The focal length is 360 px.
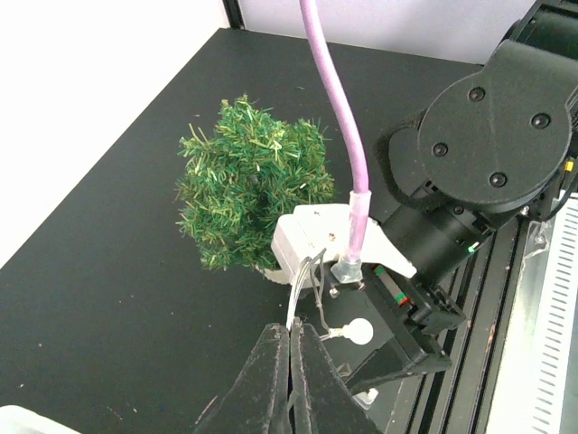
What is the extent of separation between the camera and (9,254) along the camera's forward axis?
0.653 meters

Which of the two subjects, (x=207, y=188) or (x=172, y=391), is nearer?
(x=207, y=188)

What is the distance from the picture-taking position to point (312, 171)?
36.0cm

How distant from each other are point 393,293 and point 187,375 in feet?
1.263

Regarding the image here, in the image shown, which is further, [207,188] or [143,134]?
[143,134]

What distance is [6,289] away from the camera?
2.025 ft

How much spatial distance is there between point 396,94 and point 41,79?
2.156 feet

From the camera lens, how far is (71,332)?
556 mm

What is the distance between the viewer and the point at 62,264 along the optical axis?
0.626 meters

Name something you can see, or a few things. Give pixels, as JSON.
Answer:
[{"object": "light string", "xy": [358, 332]}]

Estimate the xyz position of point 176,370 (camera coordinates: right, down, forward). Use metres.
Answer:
(-0.162, 0.214, 0.500)

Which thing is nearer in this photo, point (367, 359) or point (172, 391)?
point (367, 359)

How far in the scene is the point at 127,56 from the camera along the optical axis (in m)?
0.740

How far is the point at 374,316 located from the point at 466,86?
399 millimetres

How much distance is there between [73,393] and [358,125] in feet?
2.129

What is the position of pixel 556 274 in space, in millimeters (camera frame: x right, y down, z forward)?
(370, 76, 487)

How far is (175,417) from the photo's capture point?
18.43 inches

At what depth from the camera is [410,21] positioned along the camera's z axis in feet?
2.579
